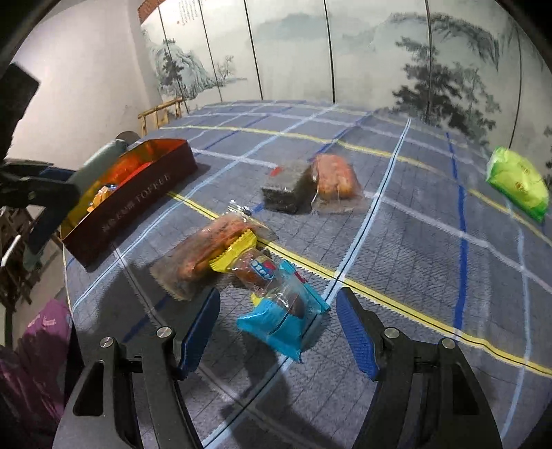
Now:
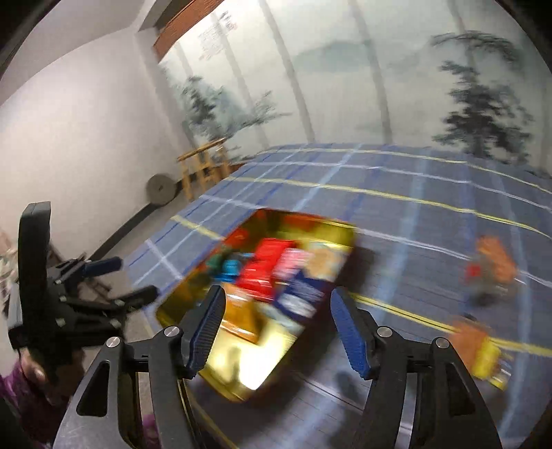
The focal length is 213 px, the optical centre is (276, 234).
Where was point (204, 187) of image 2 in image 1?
hidden
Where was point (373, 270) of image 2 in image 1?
[199, 179]
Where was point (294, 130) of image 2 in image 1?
[249, 94]
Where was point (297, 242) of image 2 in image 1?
hidden
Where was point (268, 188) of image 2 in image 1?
[180, 132]
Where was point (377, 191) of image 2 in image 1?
[254, 129]
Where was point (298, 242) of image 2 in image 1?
hidden
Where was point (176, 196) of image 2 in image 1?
hidden
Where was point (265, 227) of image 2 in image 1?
[152, 156]
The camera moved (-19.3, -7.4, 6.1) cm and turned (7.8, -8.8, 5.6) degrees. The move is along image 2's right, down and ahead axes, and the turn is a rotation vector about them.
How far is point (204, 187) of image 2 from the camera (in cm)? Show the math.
In image 1: hidden, so can't triangulate
Estimated depth ~ 145.8 cm
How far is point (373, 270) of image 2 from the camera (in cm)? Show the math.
In image 1: (199, 179)
Lens distortion: too large to triangulate
Estimated depth ~ 24.5 cm
